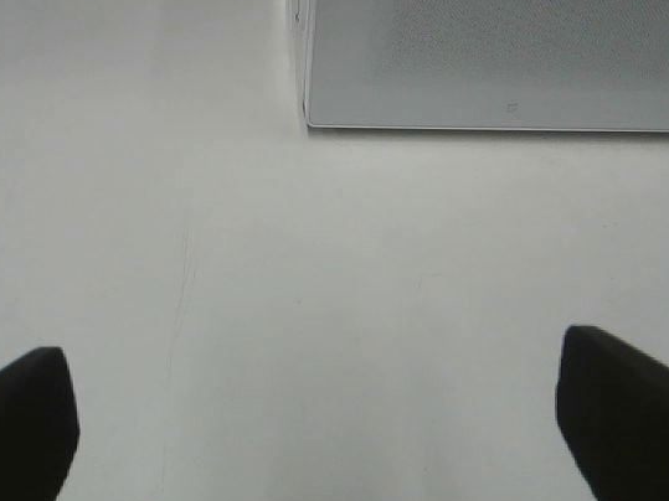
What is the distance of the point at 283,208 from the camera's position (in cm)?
48.5

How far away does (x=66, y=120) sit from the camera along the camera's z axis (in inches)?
21.01

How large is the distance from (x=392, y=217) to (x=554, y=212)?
0.132 metres

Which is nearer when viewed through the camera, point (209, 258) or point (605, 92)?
point (209, 258)

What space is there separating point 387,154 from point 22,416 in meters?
0.458

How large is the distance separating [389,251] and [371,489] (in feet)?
0.577

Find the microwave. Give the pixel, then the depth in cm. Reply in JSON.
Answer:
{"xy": [509, 46], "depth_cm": 48.3}

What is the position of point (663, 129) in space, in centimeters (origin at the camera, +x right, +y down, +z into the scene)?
(29.6, -10.9, 56.2)

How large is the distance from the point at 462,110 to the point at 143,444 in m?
0.364

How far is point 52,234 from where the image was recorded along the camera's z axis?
1.485 ft

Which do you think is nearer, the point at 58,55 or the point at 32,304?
the point at 32,304

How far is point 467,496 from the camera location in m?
0.356

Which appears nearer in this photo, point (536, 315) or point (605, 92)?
point (536, 315)

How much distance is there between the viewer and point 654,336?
433 mm

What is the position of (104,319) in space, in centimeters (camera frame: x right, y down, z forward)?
(-15.4, 4.6, 41.0)

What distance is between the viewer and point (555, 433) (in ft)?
1.260

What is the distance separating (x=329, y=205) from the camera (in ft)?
1.613

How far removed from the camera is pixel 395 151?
0.537 m
